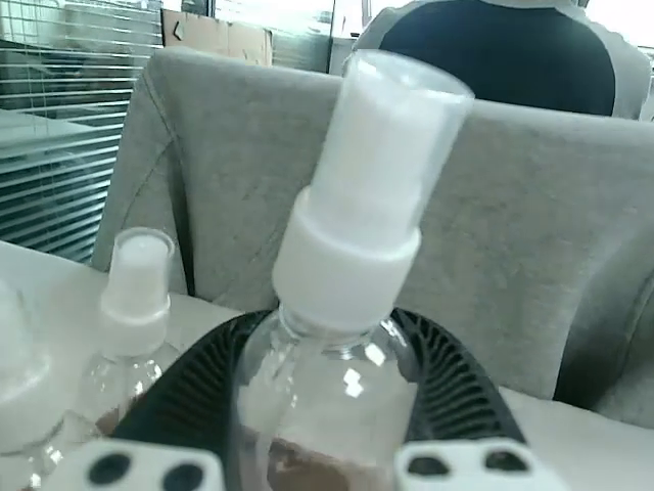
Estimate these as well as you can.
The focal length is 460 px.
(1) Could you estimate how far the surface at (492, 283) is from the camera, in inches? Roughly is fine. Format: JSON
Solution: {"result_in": 12}
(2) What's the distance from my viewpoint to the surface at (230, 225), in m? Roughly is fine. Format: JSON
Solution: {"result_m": 0.35}
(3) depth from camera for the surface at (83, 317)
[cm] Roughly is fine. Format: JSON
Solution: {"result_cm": 37}
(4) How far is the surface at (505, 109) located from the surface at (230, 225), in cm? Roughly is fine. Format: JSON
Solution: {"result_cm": 21}
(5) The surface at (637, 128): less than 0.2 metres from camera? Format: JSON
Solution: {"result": false}
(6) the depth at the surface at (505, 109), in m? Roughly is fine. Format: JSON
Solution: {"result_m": 0.25}
